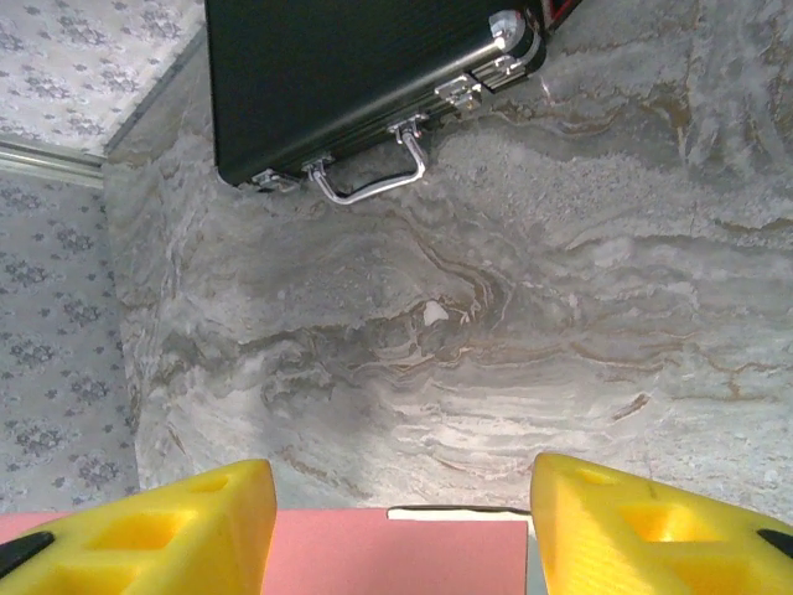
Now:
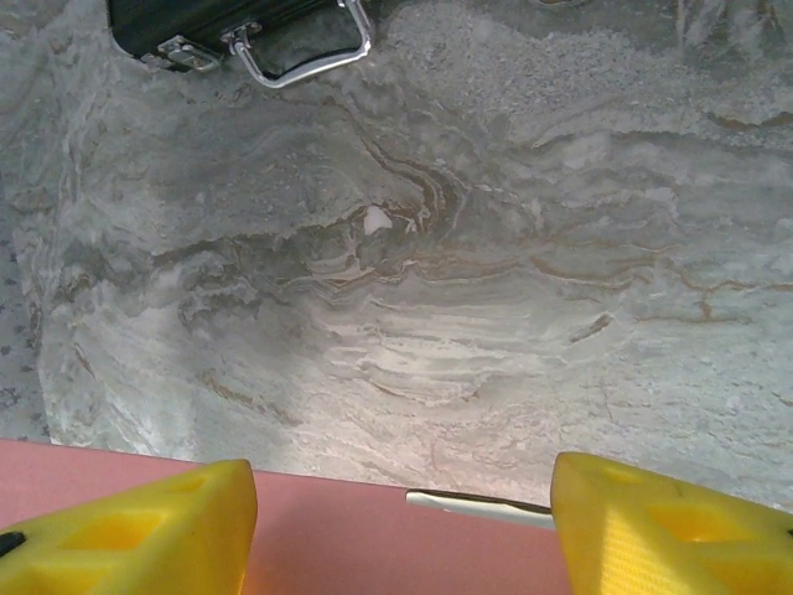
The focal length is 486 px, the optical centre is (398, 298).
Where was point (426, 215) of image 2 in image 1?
[478, 308]
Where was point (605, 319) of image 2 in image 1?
[643, 398]
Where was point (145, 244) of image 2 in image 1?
[233, 334]
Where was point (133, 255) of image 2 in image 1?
[222, 344]
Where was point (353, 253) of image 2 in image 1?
[415, 341]
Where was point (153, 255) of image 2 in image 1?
[239, 344]
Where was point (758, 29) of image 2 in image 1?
[748, 152]
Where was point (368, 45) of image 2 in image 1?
[422, 168]
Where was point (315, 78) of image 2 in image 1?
[378, 196]
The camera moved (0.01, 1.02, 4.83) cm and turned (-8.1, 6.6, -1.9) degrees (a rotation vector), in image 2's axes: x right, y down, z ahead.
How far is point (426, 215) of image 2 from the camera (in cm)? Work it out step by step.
Same point in image 1: (478, 308)
Lens distortion: small
Corrected for the turn = (478, 308) rotated by (8.1, -6.6, 1.9) degrees = (422, 241)
Shift in y = 241 − 215 = 26 px
Pixels from centre = 241 − 298 = -57 px
Depth = (focal length × move down − pixels from centre × move ahead) / shift = (486 × 1.02 − (-57) × 4.83) / 26 = (495.72 − (-275.31)) / 26 = 771.03 / 26 = 29.7 cm
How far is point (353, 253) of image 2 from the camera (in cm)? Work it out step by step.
Same point in image 1: (415, 341)
Lens distortion: small
Corrected for the turn = (415, 341) rotated by (8.1, -6.6, 1.9) degrees = (359, 272)
Shift in y = 272 − 253 = 19 px
Pixels from centre = 272 − 298 = -26 px
Depth = (focal length × move down − pixels from centre × move ahead) / shift = (486 × 1.02 − (-26) × 4.83) / 19 = (495.72 − (-125.58)) / 19 = 621.3 / 19 = 32.7 cm
